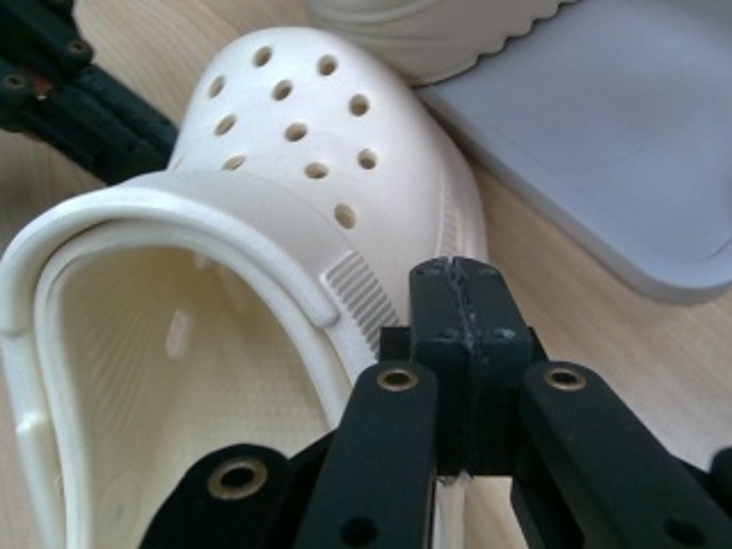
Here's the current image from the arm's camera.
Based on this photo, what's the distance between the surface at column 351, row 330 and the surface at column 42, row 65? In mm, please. Somewhere around 161 mm.
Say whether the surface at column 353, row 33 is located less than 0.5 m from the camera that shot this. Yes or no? yes
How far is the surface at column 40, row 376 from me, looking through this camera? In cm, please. Somewhere near 11.7 cm.
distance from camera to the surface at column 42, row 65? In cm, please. It's 17.9 cm away.
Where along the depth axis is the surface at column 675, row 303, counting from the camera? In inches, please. That's 6.2 in.
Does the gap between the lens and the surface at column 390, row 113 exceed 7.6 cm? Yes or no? yes
